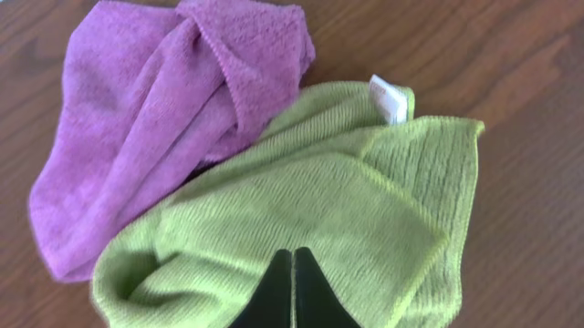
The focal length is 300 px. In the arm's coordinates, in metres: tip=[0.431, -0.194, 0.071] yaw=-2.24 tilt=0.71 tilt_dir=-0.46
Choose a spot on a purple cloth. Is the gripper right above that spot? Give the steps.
Purple cloth: at (183, 73)
Where the gripper would land: (313, 258)
Offset right in the image ≈ -0.060 m
Offset up in the image ≈ 0.092 m
Image right, in the arm's axes = (cos(yaw), sin(yaw)) = (cos(-2.24), sin(-2.24)) = (-0.620, -0.784)
Image up, in the arm's axes = (-sin(yaw), cos(yaw)) = (0.784, -0.620)
Move = offset right · image right + offset up · image up = -0.060 · (-0.620, -0.784) + 0.092 · (0.784, -0.620) = (0.109, -0.010) m
Goal = tip + move = (0.431, -0.194) + (0.109, -0.010) = (0.540, -0.204) m
Distance to move = √(0.109² + (-0.010)²) = 0.109 m
Lined up (within 0.02 m)? 0.109 ≥ 0.02, so no
